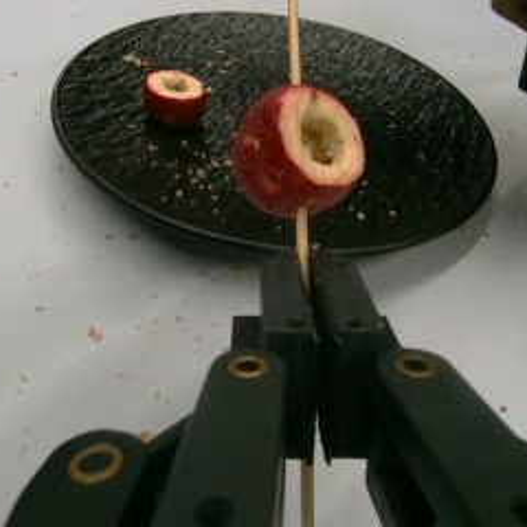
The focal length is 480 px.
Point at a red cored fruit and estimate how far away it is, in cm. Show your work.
Pixel: (297, 148)
Opposite edges: (252, 108), (342, 198)
Apparent span = sqrt((342 - 252)**2 + (198 - 108)**2) = 127 px
True span ~ 2.4 cm
Distance from the camera = focal length * true span / apparent span = 480 * 2.4 / 127 = 9.1 cm
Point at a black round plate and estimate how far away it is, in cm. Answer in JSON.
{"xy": [163, 167], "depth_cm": 19.8}
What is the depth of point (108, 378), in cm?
14.7
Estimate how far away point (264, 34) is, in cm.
29.2
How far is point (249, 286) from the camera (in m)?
0.178
